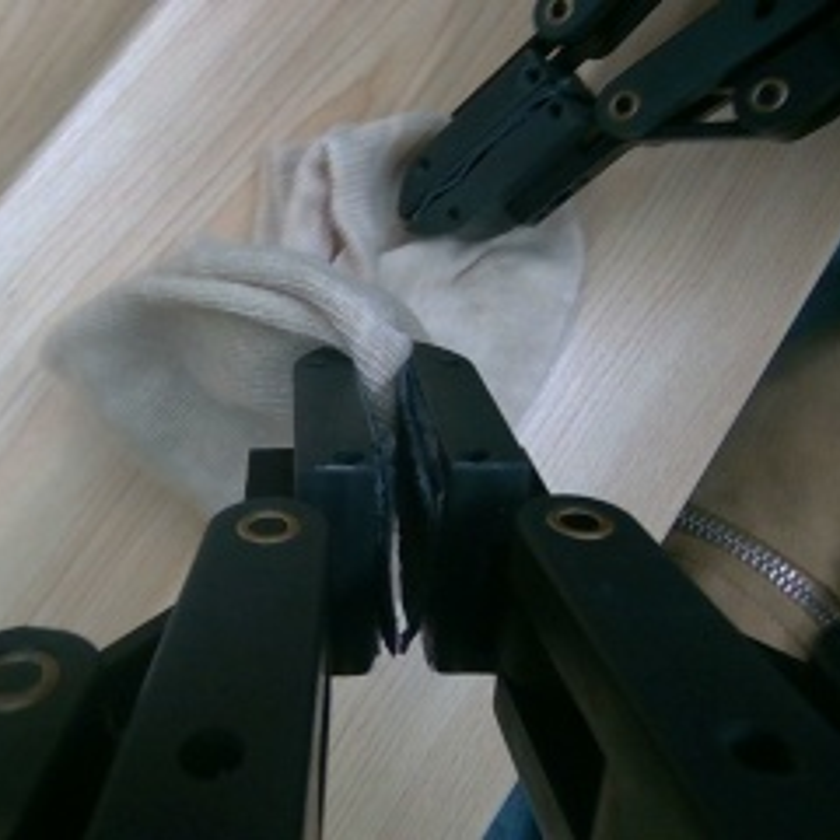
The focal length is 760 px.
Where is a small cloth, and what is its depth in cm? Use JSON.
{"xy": [169, 334], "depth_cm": 13.4}
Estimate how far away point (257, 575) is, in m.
0.067
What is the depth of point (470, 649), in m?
0.084
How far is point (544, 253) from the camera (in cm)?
17.3
